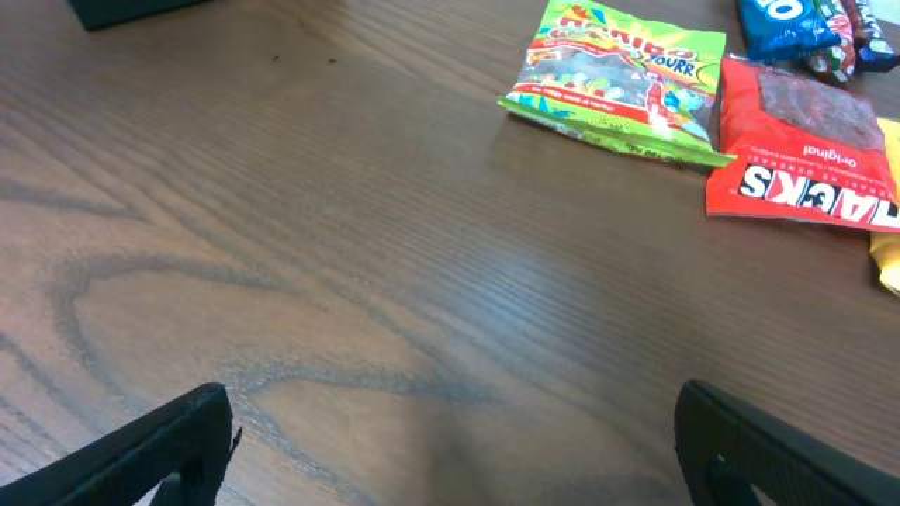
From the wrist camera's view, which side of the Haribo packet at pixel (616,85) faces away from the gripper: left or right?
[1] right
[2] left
[1] right
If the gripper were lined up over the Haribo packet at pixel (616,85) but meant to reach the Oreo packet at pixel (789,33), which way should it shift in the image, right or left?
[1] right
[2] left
[1] right
